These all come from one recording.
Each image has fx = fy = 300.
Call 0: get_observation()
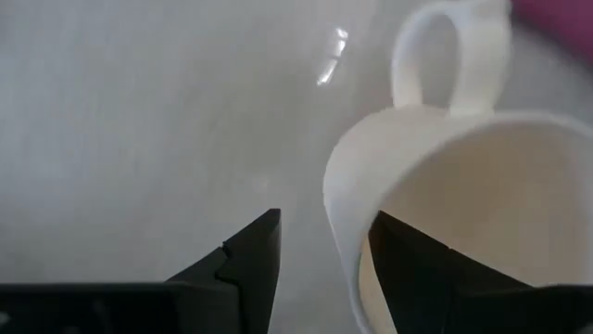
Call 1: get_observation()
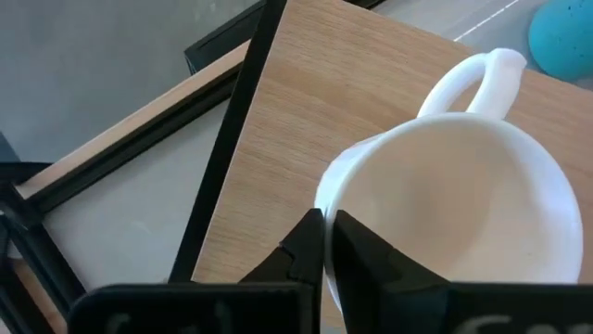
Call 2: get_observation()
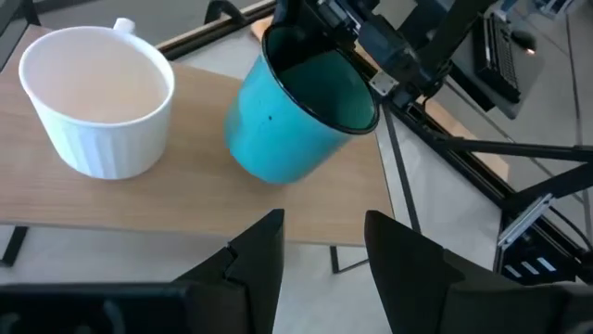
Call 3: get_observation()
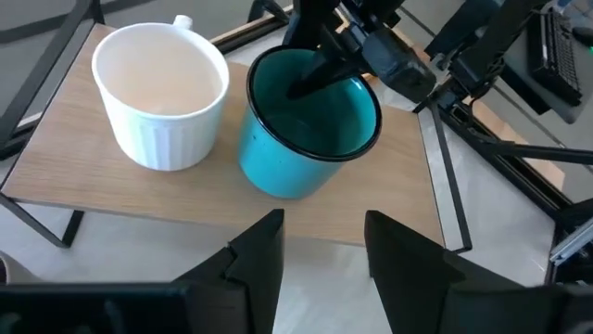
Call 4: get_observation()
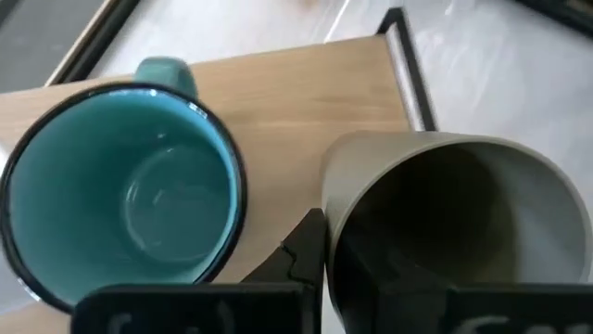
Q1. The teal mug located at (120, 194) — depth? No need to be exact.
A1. The camera is 21 cm from the teal mug located at (120, 194).

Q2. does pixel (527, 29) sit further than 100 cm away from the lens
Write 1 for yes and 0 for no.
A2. 0

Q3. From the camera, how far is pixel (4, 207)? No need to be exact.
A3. Estimated at 13 cm.

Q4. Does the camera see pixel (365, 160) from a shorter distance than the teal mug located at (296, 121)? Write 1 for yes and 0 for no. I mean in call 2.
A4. 0

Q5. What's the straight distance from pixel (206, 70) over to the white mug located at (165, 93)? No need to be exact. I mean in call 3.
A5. About 5 cm, straight-line.

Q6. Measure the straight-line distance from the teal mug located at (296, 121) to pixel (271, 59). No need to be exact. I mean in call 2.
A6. Roughly 6 cm in a straight line.

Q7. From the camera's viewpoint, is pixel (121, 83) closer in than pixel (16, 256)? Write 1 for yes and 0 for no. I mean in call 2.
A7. 1

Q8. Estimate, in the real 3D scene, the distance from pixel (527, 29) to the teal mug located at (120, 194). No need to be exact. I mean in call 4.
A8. Around 59 cm, point to point.

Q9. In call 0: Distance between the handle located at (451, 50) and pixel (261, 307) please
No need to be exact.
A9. It comes to 16 cm.

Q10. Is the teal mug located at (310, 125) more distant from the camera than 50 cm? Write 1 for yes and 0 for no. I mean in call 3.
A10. 0

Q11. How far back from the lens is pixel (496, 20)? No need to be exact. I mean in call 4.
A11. That's 46 cm.

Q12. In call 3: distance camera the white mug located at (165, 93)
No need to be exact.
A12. About 25 cm.

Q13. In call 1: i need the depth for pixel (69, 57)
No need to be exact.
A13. About 114 cm from the camera.

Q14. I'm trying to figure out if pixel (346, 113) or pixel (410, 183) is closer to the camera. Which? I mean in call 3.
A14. Pixel (346, 113) is in front.

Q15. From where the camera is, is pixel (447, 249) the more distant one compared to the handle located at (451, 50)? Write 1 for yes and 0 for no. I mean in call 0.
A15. 0

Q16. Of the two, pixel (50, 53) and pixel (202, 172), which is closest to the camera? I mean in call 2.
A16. Pixel (50, 53) is closer.

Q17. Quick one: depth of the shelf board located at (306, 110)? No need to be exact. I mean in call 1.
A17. Approximately 19 cm.

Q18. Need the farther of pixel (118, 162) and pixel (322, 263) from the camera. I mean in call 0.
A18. Pixel (322, 263) lies farther out.

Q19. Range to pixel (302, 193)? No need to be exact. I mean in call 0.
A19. Looks like 18 cm.

